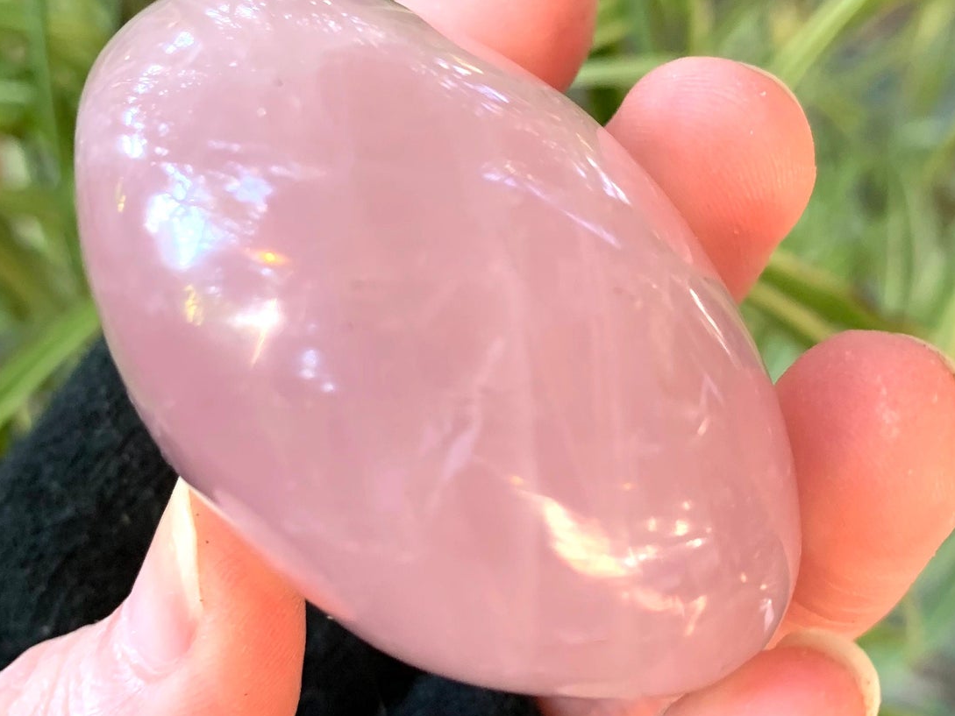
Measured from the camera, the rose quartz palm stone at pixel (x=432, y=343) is 125 millimeters away.
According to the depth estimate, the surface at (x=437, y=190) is 128 millimeters from the camera.
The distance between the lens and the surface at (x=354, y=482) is 126 millimeters.
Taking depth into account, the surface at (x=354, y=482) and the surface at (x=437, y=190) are 23 millimeters apart.
